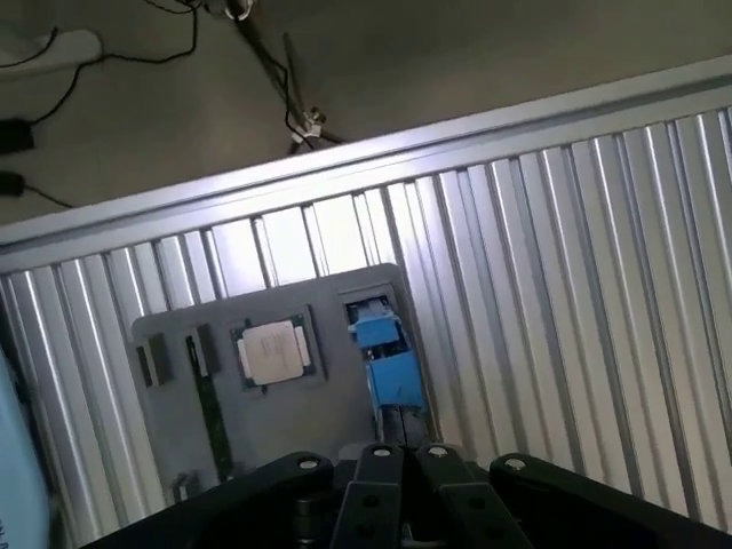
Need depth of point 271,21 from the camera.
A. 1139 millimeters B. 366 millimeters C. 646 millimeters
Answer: A
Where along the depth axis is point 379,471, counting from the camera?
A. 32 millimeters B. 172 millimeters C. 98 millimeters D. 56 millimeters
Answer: C
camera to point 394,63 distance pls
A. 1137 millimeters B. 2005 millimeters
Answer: A
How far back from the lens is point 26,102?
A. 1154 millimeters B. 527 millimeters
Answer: A
